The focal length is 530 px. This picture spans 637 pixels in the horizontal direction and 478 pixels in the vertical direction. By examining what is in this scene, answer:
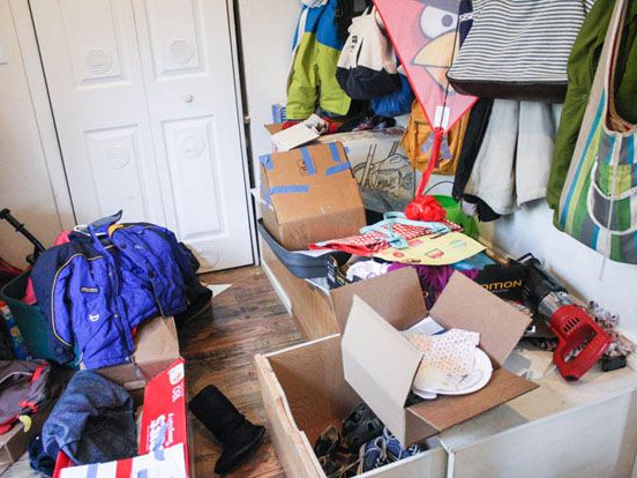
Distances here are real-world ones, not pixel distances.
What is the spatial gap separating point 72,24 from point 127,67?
26 cm

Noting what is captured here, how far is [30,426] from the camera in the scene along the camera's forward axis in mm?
1655

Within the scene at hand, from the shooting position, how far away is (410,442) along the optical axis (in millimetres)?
1025

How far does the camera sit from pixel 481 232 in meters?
1.82

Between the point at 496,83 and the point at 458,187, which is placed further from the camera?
the point at 458,187

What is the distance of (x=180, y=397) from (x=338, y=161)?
1009 mm

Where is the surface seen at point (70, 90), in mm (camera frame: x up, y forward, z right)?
(633, 2283, -1056)

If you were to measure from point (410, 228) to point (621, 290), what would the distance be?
0.66 m

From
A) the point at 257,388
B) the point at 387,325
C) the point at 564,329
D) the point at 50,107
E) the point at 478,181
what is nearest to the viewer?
the point at 387,325

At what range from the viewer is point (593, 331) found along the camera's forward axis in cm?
124

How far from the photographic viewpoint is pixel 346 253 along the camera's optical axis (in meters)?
1.73

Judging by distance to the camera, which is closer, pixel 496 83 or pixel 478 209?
pixel 496 83

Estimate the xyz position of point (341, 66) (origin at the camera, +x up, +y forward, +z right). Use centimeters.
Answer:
(69, 210, 9)

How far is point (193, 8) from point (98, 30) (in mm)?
404

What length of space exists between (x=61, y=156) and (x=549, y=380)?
7.04ft

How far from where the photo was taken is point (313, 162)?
2.00 m

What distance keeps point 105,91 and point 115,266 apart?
894 mm

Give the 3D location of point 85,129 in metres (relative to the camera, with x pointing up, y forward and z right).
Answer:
(0.48, 2.36, -1.02)

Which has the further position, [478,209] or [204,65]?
[204,65]

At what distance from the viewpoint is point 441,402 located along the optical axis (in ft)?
3.41

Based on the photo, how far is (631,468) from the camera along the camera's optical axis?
4.28 ft

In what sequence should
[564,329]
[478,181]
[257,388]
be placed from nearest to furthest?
[564,329] → [478,181] → [257,388]

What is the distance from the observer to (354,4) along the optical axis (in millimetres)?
2332
